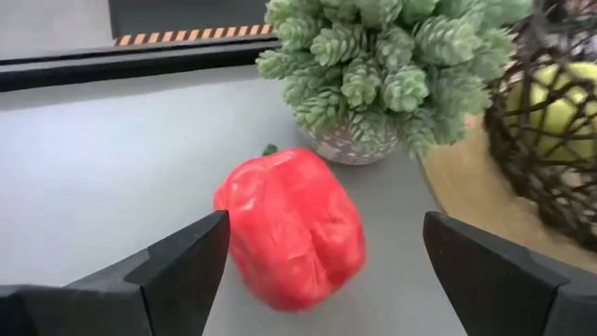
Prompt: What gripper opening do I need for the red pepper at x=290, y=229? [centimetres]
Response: about 6.5 centimetres

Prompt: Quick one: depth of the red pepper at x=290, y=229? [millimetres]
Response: about 143 millimetres

